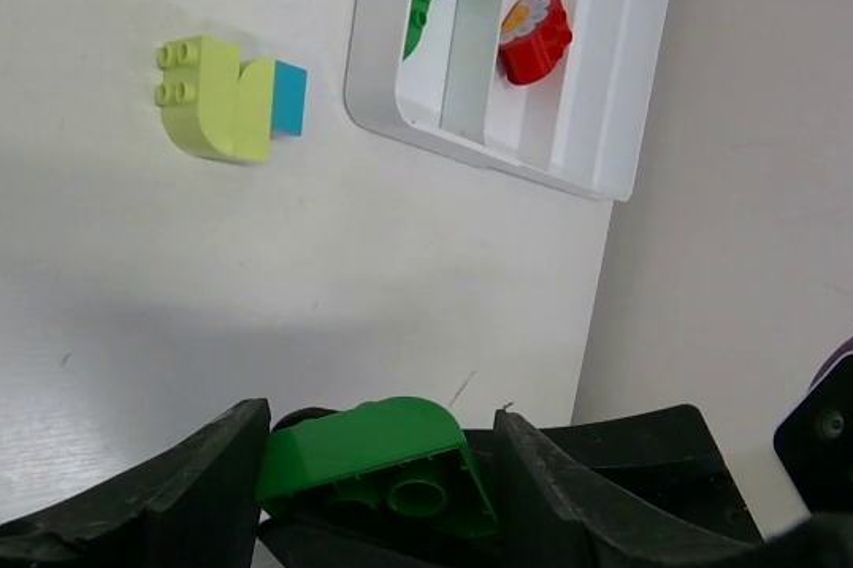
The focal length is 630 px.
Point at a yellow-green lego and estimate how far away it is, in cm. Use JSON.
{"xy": [216, 99], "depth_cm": 27.1}
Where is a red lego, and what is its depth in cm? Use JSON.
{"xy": [536, 35], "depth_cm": 42.5}
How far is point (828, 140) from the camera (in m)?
0.573
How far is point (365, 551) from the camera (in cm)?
13.5
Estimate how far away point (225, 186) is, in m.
0.318
